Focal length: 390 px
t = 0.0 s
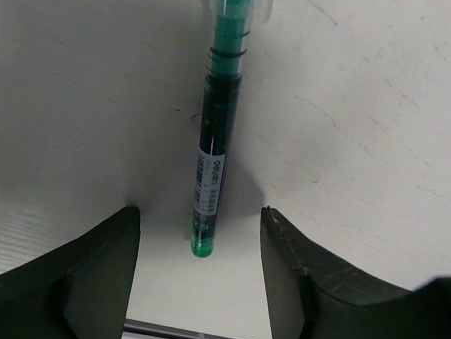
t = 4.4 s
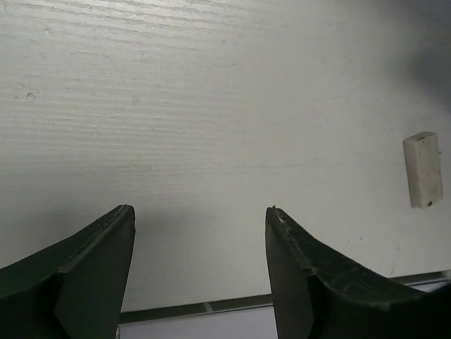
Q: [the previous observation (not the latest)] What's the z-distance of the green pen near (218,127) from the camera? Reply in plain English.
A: From where the picture was taken, the green pen near (218,127) is about 11.4 centimetres away.
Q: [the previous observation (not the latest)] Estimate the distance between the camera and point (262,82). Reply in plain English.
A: The camera's distance to point (262,82) comes out to 11.4 centimetres.
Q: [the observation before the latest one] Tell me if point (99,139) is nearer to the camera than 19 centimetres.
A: Yes.
